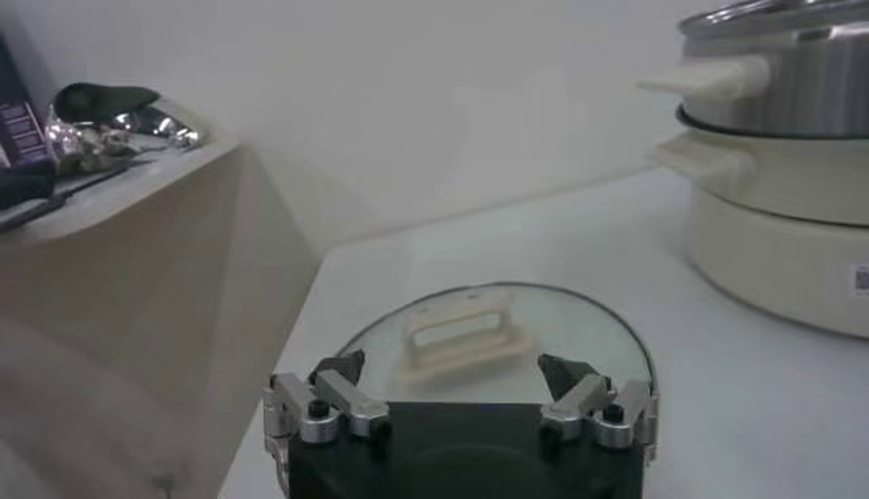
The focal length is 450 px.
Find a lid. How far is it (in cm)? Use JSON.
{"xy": [454, 349], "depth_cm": 35.0}
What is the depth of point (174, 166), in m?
0.492
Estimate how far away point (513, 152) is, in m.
0.665
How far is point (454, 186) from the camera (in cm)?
68.4
